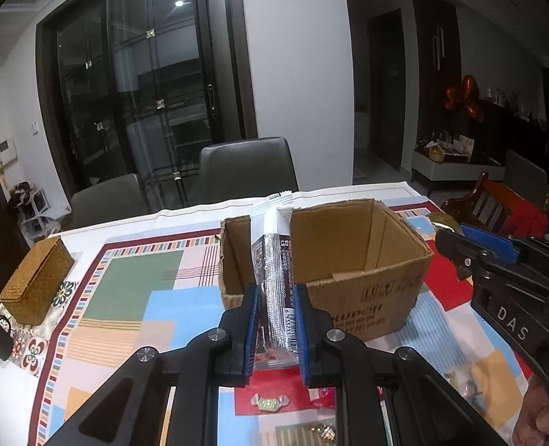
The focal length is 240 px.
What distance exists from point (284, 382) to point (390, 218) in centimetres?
26.3

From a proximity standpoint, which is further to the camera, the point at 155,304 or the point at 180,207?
the point at 180,207

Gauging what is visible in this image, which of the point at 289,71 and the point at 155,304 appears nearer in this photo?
the point at 155,304

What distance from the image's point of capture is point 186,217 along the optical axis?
0.642m

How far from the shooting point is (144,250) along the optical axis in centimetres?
52.6

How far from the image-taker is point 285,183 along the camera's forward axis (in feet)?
2.992

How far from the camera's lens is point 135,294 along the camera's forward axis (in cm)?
40.1

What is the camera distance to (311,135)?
1.320 metres

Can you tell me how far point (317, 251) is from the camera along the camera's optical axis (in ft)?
1.196

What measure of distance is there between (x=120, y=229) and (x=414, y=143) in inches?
105.12

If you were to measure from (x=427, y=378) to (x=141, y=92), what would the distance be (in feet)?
5.451

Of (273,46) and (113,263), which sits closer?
(113,263)

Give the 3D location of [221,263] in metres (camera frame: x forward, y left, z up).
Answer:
(0.237, 0.055, -0.041)

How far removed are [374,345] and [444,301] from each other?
161 millimetres

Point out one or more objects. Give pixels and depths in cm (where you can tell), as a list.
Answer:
- woven lidded box (36,280)
- open cardboard box (359,295): 21.9 cm

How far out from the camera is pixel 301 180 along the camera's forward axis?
147.5 cm

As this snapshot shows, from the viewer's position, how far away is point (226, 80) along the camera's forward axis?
1.183 meters

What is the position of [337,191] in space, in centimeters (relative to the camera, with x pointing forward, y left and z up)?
(69.0, -18.8, 9.5)
